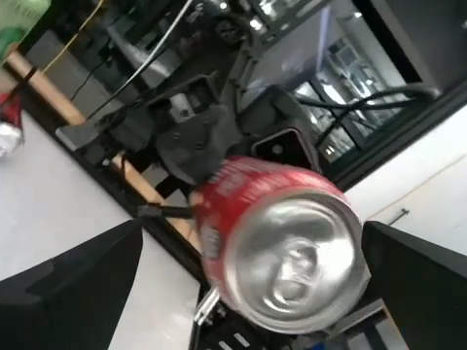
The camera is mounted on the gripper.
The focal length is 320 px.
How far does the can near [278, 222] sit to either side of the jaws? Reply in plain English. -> The lateral shift required before the jaws line up with the can near [278, 222] is 11 mm right.
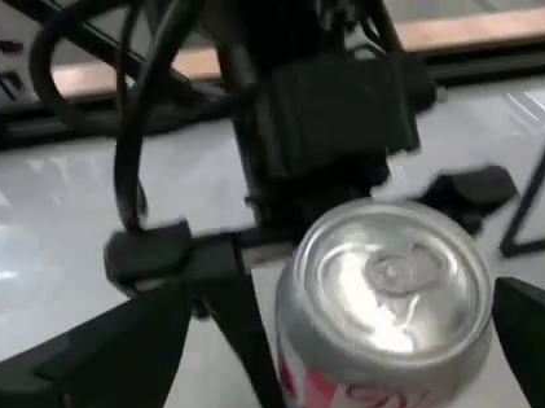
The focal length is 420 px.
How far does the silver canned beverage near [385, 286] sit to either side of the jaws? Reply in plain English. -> The lateral shift required before the jaws line up with the silver canned beverage near [385, 286] is 11 mm right.
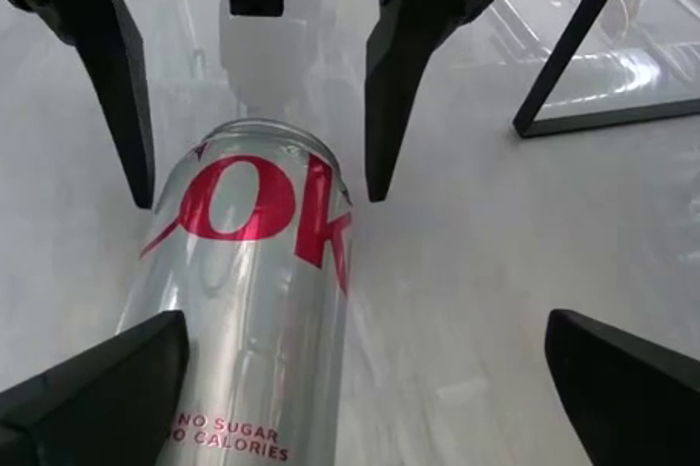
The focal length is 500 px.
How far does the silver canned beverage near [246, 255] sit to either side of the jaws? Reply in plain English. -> The lateral shift required before the jaws line up with the silver canned beverage near [246, 255] is 28 mm left.
